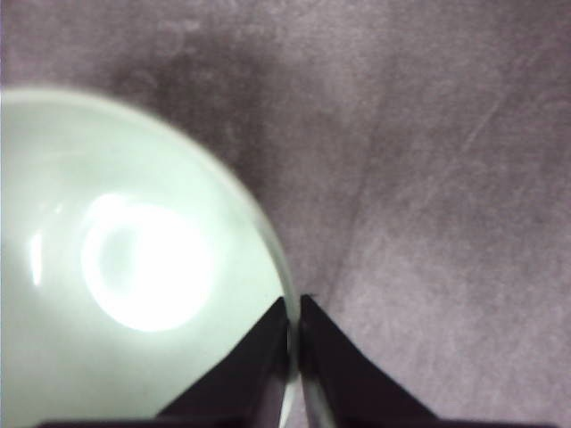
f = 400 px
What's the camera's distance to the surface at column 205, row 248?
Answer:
15.8 centimetres from the camera.
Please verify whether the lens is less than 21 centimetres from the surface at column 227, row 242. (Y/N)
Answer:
Y
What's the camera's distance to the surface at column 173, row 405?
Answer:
Depth: 7.1 centimetres.
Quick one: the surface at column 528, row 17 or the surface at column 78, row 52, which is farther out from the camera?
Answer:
It would be the surface at column 78, row 52.
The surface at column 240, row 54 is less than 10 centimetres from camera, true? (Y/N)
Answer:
N
